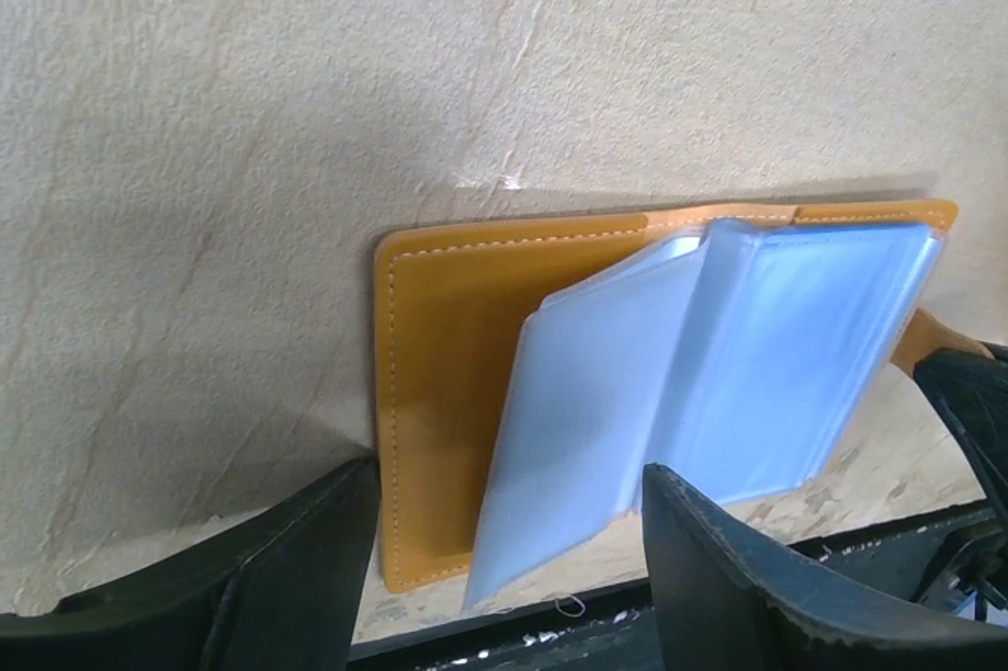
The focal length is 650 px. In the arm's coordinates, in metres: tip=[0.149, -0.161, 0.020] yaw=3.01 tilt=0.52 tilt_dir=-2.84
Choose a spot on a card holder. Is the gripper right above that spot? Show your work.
Card holder: at (463, 275)
Spot straight below the gripper: (502, 468)
Offset right in the image ≈ -0.003 m
Offset up in the image ≈ 0.047 m
Image right, in the arm's axes = (cos(yaw), sin(yaw)) = (cos(3.01), sin(3.01)) = (-0.991, 0.131)
Image up, in the arm's axes = (-sin(yaw), cos(yaw)) = (-0.131, -0.991)
Move = offset right * image right + offset up * image up = -0.003 * (-0.991, 0.131) + 0.047 * (-0.131, -0.991) = (-0.003, -0.047) m
Goal = tip + move = (0.149, -0.161) + (-0.003, -0.047) = (0.146, -0.208) m
Length of the move = sqrt((-0.003)^2 + (-0.047)^2) = 0.047 m
Lined up (within 0.02 m)? 0.047 >= 0.02, so no
